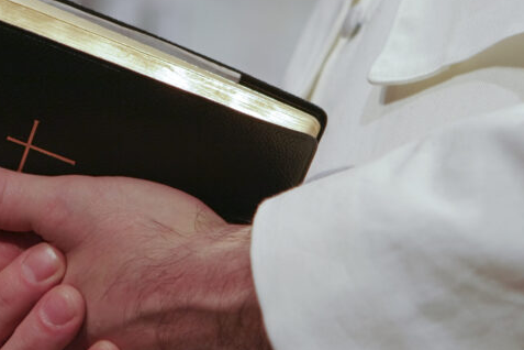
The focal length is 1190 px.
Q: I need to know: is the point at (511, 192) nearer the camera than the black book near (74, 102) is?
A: Yes
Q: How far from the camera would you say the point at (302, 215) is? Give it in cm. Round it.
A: 44 cm
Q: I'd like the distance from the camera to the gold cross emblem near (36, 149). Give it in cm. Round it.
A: 51 cm
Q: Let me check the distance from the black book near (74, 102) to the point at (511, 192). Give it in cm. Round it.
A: 18 cm
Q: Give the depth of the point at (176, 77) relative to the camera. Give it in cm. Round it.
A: 49 cm
